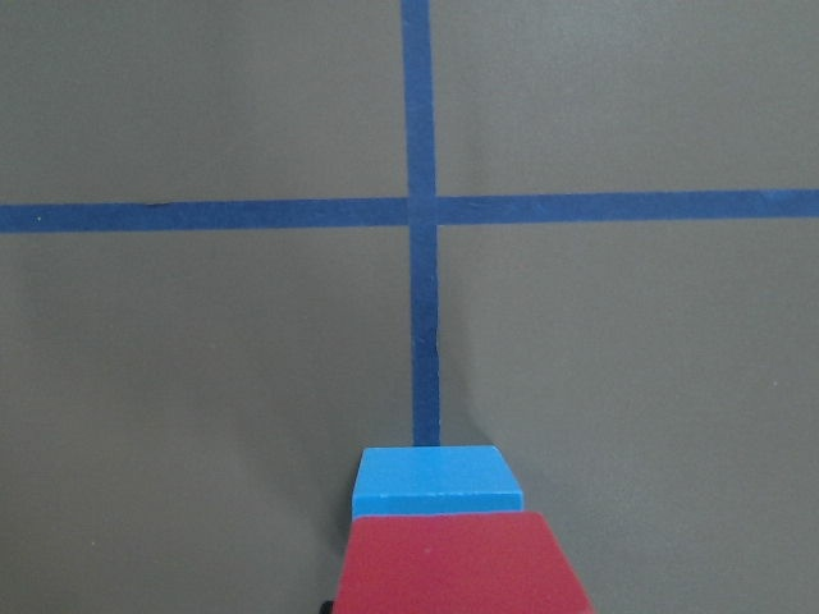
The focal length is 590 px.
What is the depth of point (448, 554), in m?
0.145
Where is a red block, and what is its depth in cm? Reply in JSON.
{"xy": [461, 566], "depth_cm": 14.1}
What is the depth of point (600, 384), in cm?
21.6
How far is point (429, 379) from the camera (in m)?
0.216
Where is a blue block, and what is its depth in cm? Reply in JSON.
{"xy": [438, 480], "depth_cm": 18.0}
